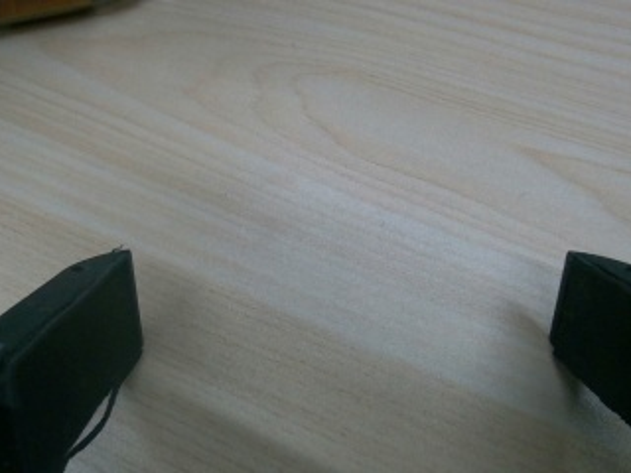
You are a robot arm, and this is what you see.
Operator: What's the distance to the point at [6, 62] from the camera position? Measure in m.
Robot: approx. 0.136 m
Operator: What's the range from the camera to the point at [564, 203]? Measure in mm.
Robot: approx. 114 mm
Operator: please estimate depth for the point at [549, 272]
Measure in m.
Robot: approx. 0.105 m
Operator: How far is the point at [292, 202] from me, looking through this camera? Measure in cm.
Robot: approx. 11.3 cm
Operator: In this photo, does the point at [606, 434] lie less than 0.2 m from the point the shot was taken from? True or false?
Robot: true
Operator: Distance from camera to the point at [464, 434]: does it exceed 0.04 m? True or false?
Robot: true
